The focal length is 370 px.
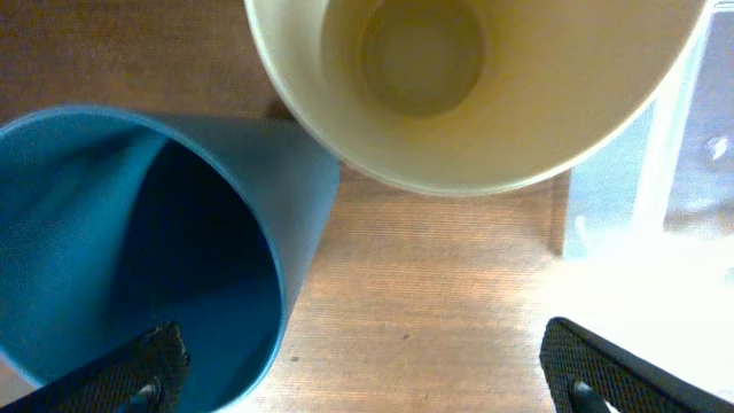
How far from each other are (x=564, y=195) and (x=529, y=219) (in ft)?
0.090

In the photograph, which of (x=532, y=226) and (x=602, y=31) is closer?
(x=602, y=31)

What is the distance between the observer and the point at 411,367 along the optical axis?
0.293 meters

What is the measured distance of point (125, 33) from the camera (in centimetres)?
24.2

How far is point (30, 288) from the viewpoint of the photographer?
0.114 metres

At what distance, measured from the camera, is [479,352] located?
0.284 meters

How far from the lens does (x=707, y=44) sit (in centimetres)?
21.7

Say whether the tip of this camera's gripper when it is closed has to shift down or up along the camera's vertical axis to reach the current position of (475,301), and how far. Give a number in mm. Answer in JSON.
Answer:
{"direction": "down", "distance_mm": 35}

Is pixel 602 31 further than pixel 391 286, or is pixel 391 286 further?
pixel 391 286

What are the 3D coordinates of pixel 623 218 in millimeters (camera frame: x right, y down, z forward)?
(171, 7, 248)

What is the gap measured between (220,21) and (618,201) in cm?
28.4

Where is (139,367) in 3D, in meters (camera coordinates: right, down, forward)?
(-0.047, 0.033, 0.075)

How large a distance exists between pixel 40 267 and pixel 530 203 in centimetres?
25.3

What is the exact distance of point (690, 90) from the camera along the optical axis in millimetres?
224

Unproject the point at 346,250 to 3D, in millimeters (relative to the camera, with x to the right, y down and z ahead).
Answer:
(-16, 31, 270)

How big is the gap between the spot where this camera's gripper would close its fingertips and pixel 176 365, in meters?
0.046

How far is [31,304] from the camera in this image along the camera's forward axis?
11.4 centimetres

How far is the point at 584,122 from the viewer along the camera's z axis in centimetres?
8.7

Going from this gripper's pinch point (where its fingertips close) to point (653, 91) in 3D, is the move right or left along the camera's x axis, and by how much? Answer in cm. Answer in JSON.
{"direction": "right", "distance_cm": 5.8}

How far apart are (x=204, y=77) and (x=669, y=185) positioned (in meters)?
0.313

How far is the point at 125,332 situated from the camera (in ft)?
0.447

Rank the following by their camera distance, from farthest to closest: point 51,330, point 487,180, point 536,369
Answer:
point 536,369
point 51,330
point 487,180

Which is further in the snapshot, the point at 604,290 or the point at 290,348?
the point at 290,348

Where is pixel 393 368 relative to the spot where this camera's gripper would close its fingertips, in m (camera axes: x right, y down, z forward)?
(0.021, 0.094, 0.199)

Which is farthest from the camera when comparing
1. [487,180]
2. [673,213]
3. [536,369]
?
[536,369]

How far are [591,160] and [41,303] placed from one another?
283mm

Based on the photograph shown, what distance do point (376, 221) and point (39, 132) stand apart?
194 millimetres
